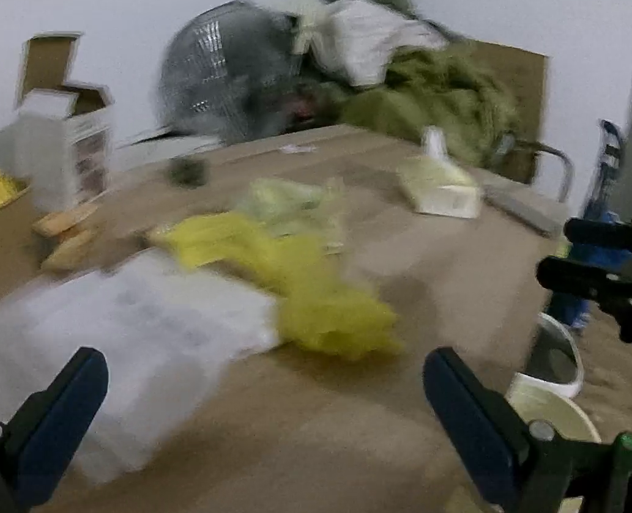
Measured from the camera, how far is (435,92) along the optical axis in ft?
3.004

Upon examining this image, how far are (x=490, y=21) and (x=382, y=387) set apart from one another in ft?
6.988

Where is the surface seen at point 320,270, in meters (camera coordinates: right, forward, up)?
(0.004, 0.273, -0.010)

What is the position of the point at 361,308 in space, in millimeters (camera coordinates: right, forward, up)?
(30, 246, -34)

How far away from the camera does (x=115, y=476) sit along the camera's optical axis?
156 mm

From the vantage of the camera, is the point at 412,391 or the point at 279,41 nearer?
the point at 412,391

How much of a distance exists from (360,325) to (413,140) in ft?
2.410

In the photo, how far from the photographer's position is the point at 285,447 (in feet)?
0.649

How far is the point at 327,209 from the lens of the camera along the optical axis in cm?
38.3

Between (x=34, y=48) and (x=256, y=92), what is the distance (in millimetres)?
578

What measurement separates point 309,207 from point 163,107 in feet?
2.101

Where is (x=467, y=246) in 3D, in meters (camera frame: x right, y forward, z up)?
(0.192, 0.448, 0.011)

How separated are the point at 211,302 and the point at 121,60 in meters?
0.718

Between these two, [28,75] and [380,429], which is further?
[28,75]

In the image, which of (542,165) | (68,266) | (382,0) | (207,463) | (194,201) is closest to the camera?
(207,463)

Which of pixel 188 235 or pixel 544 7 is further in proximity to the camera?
pixel 544 7

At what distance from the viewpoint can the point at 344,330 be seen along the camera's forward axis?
24.2cm

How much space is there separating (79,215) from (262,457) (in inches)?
10.22

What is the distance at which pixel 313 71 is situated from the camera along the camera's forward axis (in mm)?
1015

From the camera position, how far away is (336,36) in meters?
0.940

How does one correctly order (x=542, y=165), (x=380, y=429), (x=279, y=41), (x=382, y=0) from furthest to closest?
1. (x=542, y=165)
2. (x=382, y=0)
3. (x=279, y=41)
4. (x=380, y=429)

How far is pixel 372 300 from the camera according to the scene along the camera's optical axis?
0.252 meters

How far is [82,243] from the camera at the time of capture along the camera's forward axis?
0.930ft
